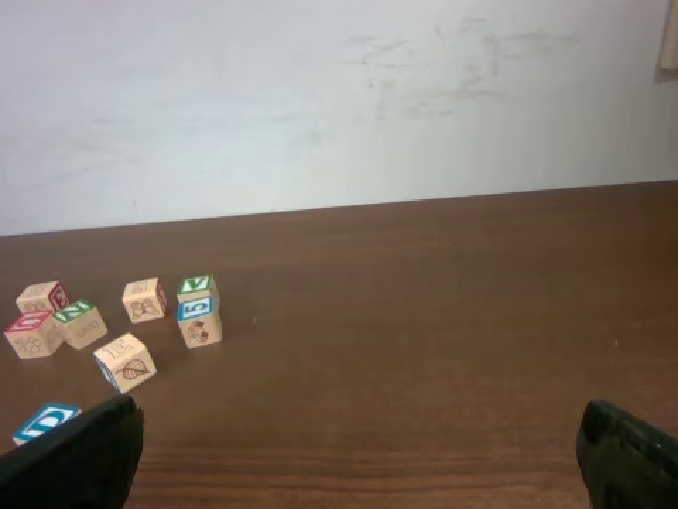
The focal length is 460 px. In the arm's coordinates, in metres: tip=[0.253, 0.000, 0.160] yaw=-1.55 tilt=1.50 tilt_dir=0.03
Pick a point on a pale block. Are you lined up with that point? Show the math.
Pale block: at (125, 358)
Where the gripper would land if lowered vertically: below the image
Gap right in the image ≈ -0.196 m
Gap up in the image ≈ 0.200 m
Image right, in the arm's axes = (cos(yaw), sin(yaw)) = (cos(-1.55), sin(-1.55)) = (0.021, -1.000)
Image up, in the arm's axes = (-sin(yaw), cos(yaw)) = (1.000, 0.021)
Move = gap right × image right + gap up × image up = -0.196 × (0.021, -1.000) + 0.200 × (1.000, 0.021) = (0.196, 0.200) m
Goal = tip + move = (0.253, 0.000) + (0.196, 0.200) = (0.449, 0.200) m
Length of the move = √(0.196² + 0.200²) = 0.280 m
Lined up (within 0.02 m)? 0.280 ≥ 0.02, so no
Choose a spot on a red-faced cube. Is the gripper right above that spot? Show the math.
Red-faced cube: at (33, 334)
Where the gripper would land if lowered vertically: below the image
Gap right in the image ≈ -0.301 m
Gap up in the image ≈ 0.244 m
Image right, in the arm's axes = (cos(yaw), sin(yaw)) = (cos(-1.55), sin(-1.55)) = (0.021, -1.000)
Image up, in the arm's axes = (-sin(yaw), cos(yaw)) = (1.000, 0.021)
Move = gap right × image right + gap up × image up = -0.301 × (0.021, -1.000) + 0.244 × (1.000, 0.021) = (0.238, 0.306) m
Goal = tip + move = (0.253, 0.000) + (0.238, 0.306) = (0.491, 0.306) m
Length of the move = √(0.238² + 0.306²) = 0.388 m
Lined up (within 0.02 m)? 0.388 ≥ 0.02, so no
